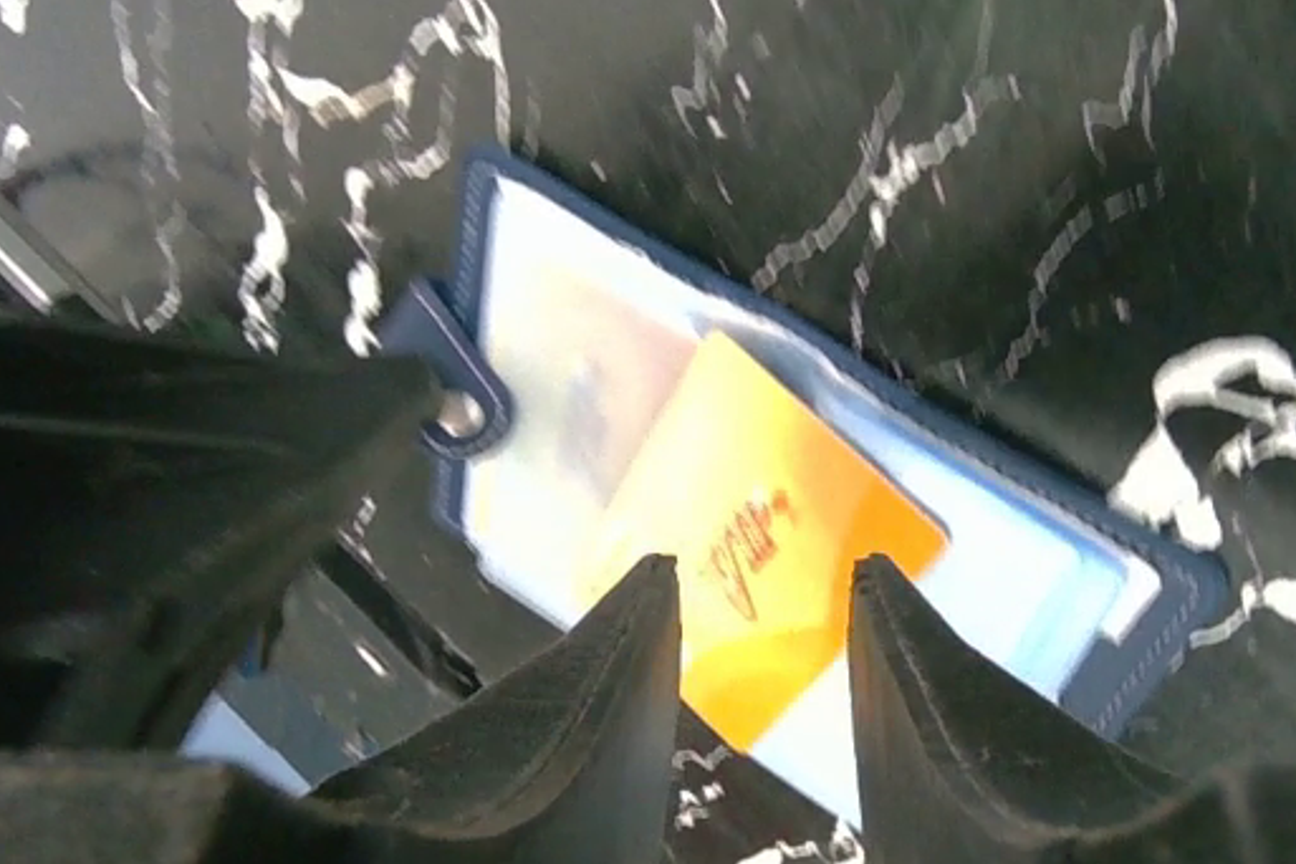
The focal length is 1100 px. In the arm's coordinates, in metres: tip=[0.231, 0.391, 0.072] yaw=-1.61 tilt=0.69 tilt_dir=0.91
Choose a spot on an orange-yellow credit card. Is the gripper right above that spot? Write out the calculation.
Orange-yellow credit card: pixel (754, 496)
Going straight down, the gripper lands at: (880, 426)
Offset right in the picture ≈ -0.023 m
Offset up in the picture ≈ -0.020 m
Picture right, in the arm's axes = (cos(yaw), sin(yaw)) = (cos(-1.61), sin(-1.61)) = (-0.039, -0.999)
Picture up, in the arm's axes = (-sin(yaw), cos(yaw)) = (0.999, -0.039)
Move = offset right × picture right + offset up × picture up = -0.023 × (-0.039, -0.999) + (-0.020) × (0.999, -0.039) = (-0.019, 0.024) m
Target = tip + move = (0.231, 0.391) + (-0.019, 0.024) = (0.212, 0.415) m
Distance to move = √((-0.019)² + 0.024²) = 0.031 m
Lined up (within 0.02 m)? 0.031 ≥ 0.02, so no
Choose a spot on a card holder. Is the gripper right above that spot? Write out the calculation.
Card holder: pixel (582, 306)
Going straight down, the gripper lands at: (880, 426)
Offset right in the picture ≈ -0.064 m
Offset up in the picture ≈ 0.007 m
Picture right, in the arm's axes = (cos(yaw), sin(yaw)) = (cos(-1.61), sin(-1.61)) = (-0.039, -0.999)
Picture up, in the arm's axes = (-sin(yaw), cos(yaw)) = (0.999, -0.039)
Move = offset right × picture right + offset up × picture up = -0.064 × (-0.039, -0.999) + 0.007 × (0.999, -0.039) = (0.009, 0.064) m
Target = tip + move = (0.231, 0.391) + (0.009, 0.064) = (0.240, 0.455) m
Distance to move = √(0.009² + 0.064²) = 0.065 m
Lined up (within 0.02 m)? 0.065 ≥ 0.02, so no
